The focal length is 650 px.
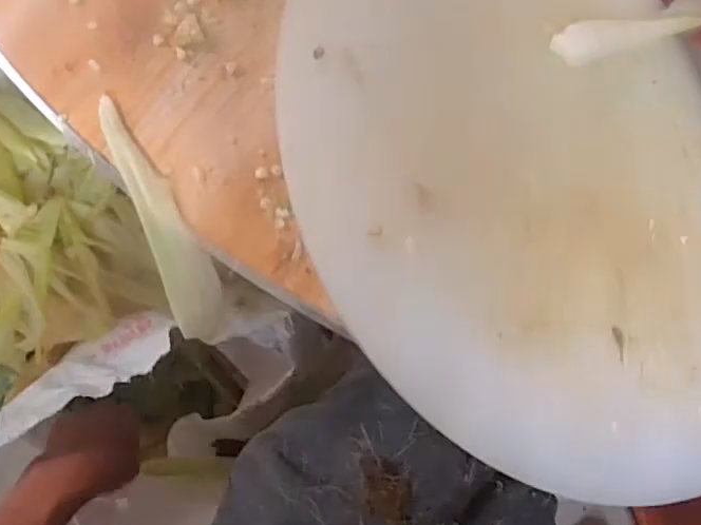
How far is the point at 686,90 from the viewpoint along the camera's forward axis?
34.7cm

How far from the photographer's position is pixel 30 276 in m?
0.691

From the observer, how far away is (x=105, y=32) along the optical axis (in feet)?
1.152

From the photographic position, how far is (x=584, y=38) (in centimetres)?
34.4

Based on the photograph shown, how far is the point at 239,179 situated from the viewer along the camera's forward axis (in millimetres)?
351

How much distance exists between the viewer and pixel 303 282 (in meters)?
0.348

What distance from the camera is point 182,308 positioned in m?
0.341

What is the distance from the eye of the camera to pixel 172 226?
341 mm

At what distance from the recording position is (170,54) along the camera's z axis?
353mm
